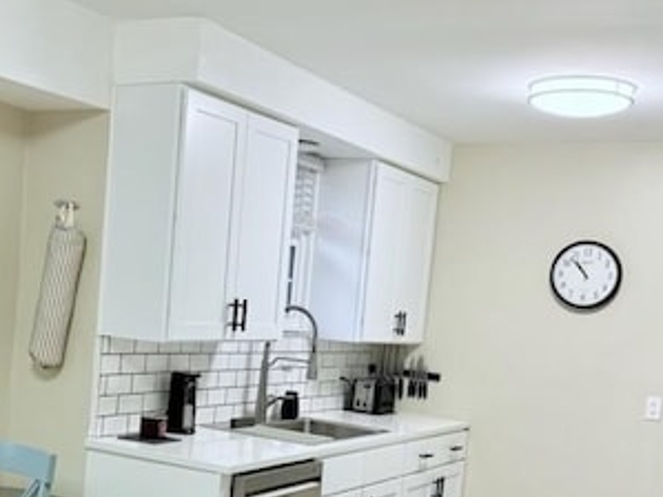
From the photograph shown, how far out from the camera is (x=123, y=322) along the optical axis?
344 cm

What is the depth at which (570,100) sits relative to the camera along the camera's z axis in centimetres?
380

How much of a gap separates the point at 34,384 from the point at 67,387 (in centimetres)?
16

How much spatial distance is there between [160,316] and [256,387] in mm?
1189

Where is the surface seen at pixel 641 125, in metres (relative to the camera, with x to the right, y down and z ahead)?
(1.41, -0.55, 4.58)

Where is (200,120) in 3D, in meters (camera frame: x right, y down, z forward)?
(-0.48, -0.45, 3.48)

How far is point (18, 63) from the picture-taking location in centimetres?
314

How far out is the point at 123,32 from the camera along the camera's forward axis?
11.5 ft

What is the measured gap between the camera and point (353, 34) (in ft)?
11.3

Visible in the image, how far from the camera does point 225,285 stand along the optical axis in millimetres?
3681

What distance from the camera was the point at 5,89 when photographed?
3273 mm

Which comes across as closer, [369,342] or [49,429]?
[49,429]

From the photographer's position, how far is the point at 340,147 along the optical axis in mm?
4539

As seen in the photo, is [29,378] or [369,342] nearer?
[29,378]

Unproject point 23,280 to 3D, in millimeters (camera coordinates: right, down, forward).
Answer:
(-1198, 123, 3635)

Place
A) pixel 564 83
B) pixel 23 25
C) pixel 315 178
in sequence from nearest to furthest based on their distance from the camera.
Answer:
1. pixel 23 25
2. pixel 564 83
3. pixel 315 178

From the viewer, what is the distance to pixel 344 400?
5.18 metres

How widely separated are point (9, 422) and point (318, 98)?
1.83 meters

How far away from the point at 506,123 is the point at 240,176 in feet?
5.22

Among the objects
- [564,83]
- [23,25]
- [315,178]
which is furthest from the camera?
[315,178]

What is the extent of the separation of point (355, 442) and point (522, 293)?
1545mm

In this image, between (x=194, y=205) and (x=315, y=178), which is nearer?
(x=194, y=205)

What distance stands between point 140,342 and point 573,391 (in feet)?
7.84
